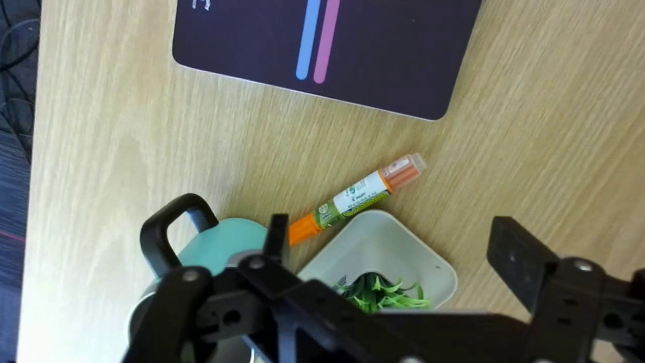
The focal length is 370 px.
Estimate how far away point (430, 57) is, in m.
0.27
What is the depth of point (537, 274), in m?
0.13
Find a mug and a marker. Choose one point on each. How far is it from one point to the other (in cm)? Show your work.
Mug: pixel (229, 239), depth ≈ 29.2 cm
Marker: pixel (359, 195), depth ≈ 29.8 cm
Difference in the image plane ≈ 10.9 cm
Depth difference = 29.8 - 29.2 = 0.6 cm
Straight-line distance = √(difference in the image plane² + depth difference²) = √(10.9² + 0.6²) = 10.9 cm
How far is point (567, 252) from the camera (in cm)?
31.1
